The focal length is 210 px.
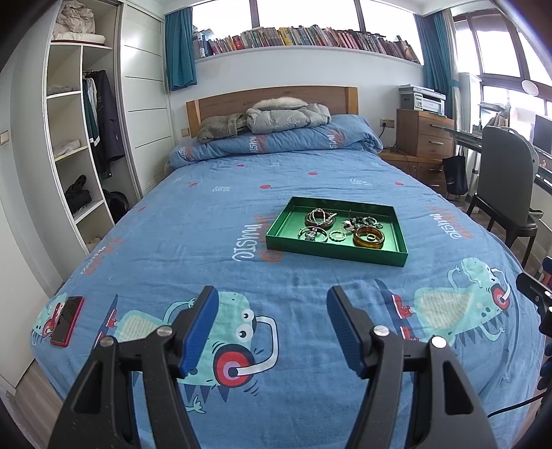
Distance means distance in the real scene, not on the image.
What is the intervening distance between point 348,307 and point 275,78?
79.27 inches

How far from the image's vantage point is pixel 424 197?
645mm

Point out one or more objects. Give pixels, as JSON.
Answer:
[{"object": "wardrobe", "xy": [83, 138]}]

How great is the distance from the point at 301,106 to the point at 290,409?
1.706 meters

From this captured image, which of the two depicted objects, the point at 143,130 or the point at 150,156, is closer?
the point at 143,130

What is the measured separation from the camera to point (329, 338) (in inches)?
10.95

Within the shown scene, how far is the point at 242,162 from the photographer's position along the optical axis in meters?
1.218

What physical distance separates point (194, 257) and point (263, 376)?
1.014 ft

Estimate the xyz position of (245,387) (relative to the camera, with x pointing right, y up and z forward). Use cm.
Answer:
(-3.8, -20.7, 22.7)

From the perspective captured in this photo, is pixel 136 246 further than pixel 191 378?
Yes

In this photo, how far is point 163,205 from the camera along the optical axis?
78.2 cm

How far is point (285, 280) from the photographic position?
0.383m

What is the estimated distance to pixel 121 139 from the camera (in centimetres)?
111.8

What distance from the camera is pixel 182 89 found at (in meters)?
1.558

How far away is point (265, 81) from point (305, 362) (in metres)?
2.009

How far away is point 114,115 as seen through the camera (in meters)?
0.989

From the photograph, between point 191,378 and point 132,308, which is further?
point 132,308

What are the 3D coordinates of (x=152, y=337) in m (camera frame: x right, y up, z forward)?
(-0.049, -0.043, 0.068)
